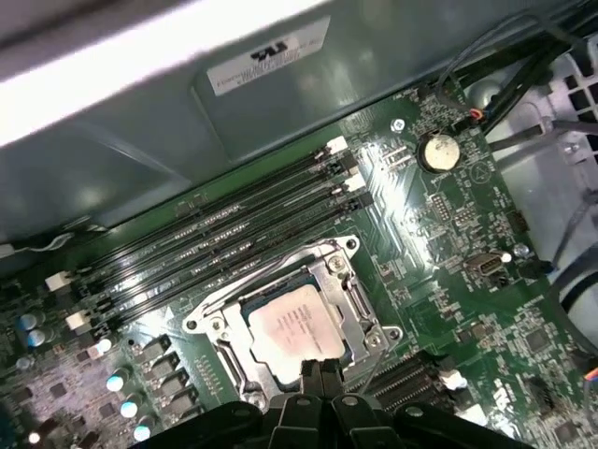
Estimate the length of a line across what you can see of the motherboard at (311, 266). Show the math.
Real size ≈ 27.3 cm
Opposite edges: (32, 268), (545, 266)
Size in the image = √((545 - 32)² + (268 - 266)²) = 513 px
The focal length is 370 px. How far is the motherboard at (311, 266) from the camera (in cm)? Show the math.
Depth = focal length × real size / size in the image = 370 × 27.3 / 513 = 19.7 cm
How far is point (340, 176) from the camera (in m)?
0.194
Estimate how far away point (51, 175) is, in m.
0.099
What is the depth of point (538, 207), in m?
0.229
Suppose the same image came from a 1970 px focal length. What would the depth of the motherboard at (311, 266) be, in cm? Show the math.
Depth = focal length × real size / size in the image = 1970 × 27.3 / 513 = 104.8 cm
